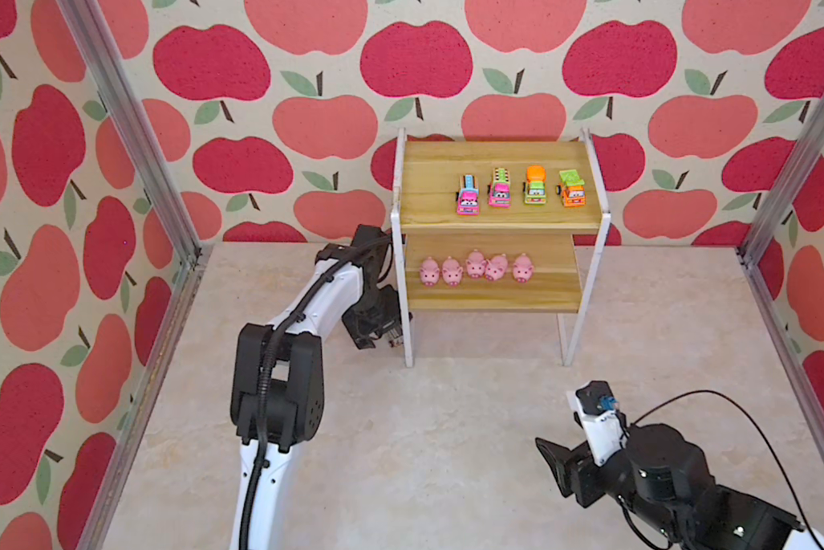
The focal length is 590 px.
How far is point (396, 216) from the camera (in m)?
0.78
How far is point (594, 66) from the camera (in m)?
0.99
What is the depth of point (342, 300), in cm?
77.7
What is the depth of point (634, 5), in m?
0.91
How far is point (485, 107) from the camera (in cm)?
103.3
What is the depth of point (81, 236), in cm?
90.9
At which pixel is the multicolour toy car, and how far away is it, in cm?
(571, 188), 80.8 cm
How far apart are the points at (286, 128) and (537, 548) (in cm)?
81.9
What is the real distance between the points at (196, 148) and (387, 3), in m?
0.45
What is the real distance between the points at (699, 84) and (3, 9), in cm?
103.6
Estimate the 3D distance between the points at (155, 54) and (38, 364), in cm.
51.7
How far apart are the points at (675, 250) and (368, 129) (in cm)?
67.4
